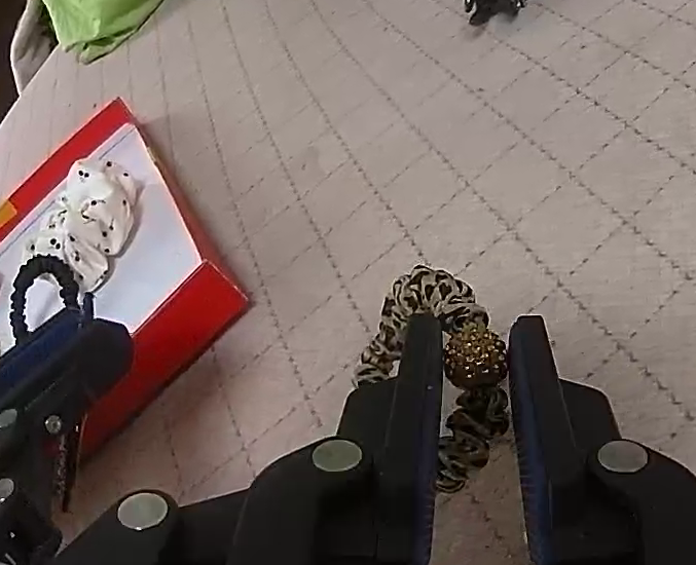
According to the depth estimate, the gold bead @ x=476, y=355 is 12.0 cm from the camera.
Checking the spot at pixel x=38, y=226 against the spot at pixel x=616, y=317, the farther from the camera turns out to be the spot at pixel x=38, y=226.
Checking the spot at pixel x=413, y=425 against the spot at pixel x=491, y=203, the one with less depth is the spot at pixel x=413, y=425.
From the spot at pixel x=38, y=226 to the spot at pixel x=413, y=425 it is 44.0 cm.
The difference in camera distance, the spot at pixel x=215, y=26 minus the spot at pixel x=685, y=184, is 28.4 cm.
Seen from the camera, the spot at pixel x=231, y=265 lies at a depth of 31.6 cm.
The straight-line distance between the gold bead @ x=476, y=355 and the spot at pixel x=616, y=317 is 10.4 cm.
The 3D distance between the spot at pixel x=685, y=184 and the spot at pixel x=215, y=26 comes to 41.4 cm.
